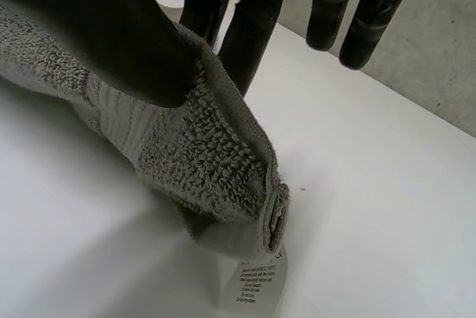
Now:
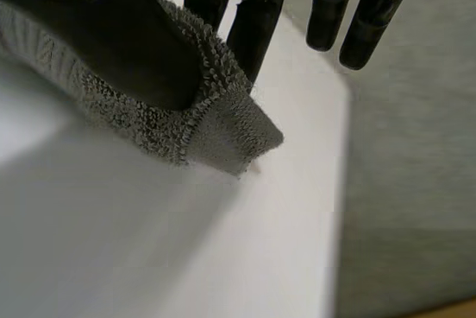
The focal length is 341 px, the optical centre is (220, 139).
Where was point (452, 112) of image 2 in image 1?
out of view
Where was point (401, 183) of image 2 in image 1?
out of view
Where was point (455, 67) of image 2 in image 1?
out of view
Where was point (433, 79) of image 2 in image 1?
out of view
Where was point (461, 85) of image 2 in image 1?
out of view
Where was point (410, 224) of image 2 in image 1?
out of view
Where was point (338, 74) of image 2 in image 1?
out of view
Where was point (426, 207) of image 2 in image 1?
out of view
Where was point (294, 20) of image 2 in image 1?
out of view
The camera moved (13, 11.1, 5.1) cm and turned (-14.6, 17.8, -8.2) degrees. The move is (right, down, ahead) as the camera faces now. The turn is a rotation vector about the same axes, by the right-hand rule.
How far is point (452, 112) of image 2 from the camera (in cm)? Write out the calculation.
In image 1: out of view, so can't triangulate
Estimated depth ≈ 57.5 cm
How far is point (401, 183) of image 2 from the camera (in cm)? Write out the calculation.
In image 1: out of view, so can't triangulate
Estimated depth ≈ 67.3 cm
